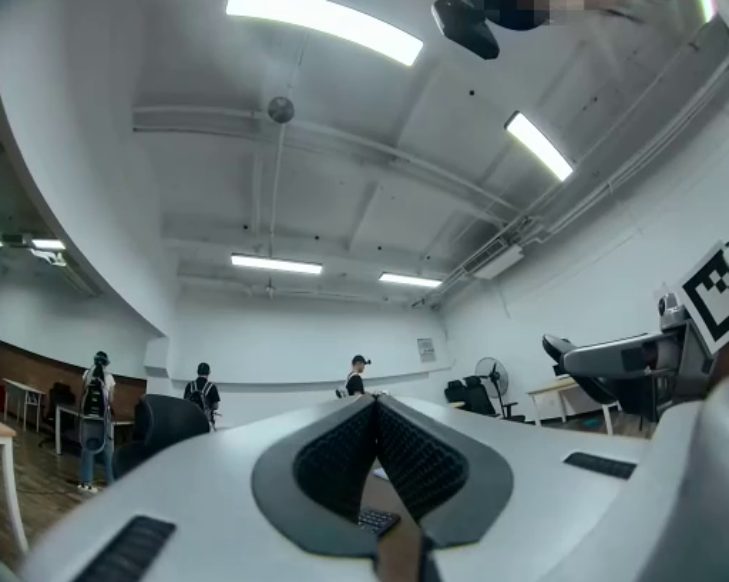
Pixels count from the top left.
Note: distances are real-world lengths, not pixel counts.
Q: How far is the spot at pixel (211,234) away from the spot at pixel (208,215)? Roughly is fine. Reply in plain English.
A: The distance of the spot at pixel (211,234) from the spot at pixel (208,215) is about 1 ft.
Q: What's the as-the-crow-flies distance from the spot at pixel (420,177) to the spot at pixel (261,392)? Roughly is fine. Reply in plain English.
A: The direct distance between the spot at pixel (420,177) and the spot at pixel (261,392) works out to 14 ft.
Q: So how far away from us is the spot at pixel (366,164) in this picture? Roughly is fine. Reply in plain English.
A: From the lens, the spot at pixel (366,164) is about 7 ft away.
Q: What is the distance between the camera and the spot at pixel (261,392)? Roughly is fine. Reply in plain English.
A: In this image, the depth of the spot at pixel (261,392) is roughly 11 ft.
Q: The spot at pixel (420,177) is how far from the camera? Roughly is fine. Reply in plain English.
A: The distance between the camera and the spot at pixel (420,177) comes out to 9 ft.
